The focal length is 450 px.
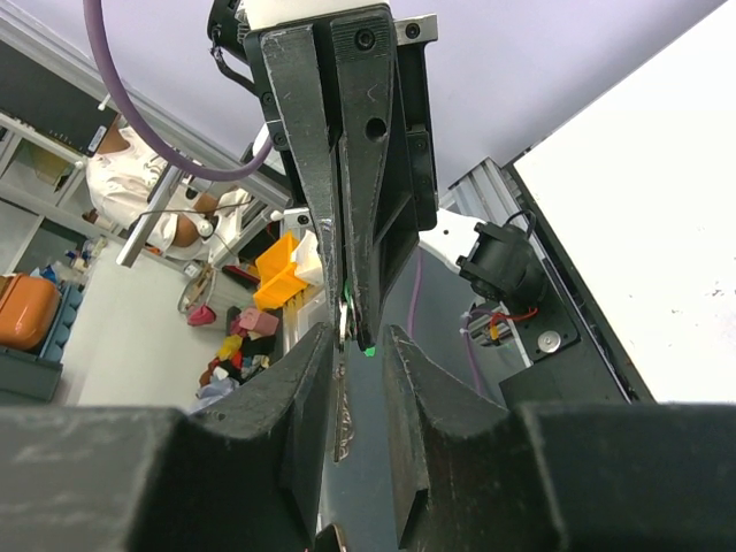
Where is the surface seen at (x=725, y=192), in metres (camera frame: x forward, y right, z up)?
(0.510, 0.410, 0.093)

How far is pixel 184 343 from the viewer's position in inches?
102.22

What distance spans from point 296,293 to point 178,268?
6.700 ft

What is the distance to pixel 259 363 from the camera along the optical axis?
2519mm

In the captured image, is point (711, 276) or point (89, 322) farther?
point (89, 322)

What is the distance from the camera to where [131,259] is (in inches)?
34.15

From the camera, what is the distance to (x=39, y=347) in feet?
6.693

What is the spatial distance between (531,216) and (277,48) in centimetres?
59.3

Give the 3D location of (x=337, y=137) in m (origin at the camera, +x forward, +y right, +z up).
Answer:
(0.170, -0.011, 0.051)

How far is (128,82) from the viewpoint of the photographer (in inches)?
24.57

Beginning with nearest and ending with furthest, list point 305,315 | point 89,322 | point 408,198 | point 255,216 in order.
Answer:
point 408,198
point 305,315
point 255,216
point 89,322

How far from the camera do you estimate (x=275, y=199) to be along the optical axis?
775 mm

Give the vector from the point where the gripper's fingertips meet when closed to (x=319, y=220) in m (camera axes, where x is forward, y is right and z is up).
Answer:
(0.019, -0.014, 0.039)

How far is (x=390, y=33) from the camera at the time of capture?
150 millimetres

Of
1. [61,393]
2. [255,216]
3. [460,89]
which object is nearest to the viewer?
[460,89]

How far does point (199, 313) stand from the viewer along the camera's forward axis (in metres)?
2.639

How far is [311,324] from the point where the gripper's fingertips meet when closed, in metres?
0.853

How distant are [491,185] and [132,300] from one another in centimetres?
232.7

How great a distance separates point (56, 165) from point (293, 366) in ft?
9.878

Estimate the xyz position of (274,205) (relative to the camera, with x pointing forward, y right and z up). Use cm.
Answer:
(78.1, -15.7, 11.9)

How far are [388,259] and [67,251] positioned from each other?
3.095 meters

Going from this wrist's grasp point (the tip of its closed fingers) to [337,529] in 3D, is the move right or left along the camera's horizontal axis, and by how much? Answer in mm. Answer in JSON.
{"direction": "left", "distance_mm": 40}

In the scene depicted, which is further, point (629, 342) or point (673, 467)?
point (629, 342)

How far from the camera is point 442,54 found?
0.670m

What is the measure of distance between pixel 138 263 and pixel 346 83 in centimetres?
287.3

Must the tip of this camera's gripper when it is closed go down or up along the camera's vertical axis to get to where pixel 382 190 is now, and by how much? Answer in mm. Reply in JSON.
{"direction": "up", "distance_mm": 55}

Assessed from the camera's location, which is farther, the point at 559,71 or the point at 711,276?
the point at 559,71
